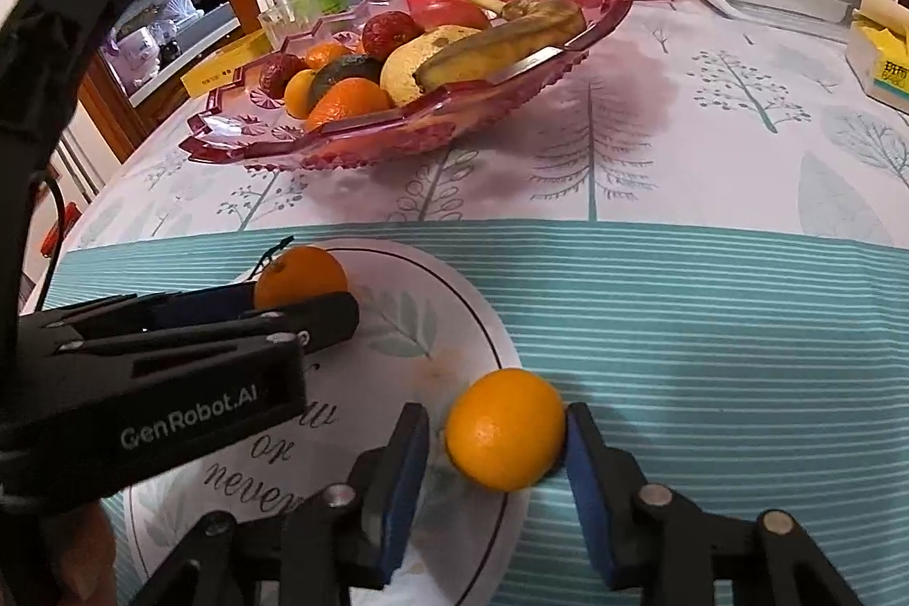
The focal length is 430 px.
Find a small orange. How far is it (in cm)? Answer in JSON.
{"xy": [505, 429], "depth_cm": 10.3}
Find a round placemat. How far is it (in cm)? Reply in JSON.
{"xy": [422, 325], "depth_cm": 16.3}
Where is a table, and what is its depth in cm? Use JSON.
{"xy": [771, 347], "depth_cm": 13.0}
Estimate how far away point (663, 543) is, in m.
0.06
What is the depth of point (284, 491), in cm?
13.0
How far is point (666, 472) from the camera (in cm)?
11.4
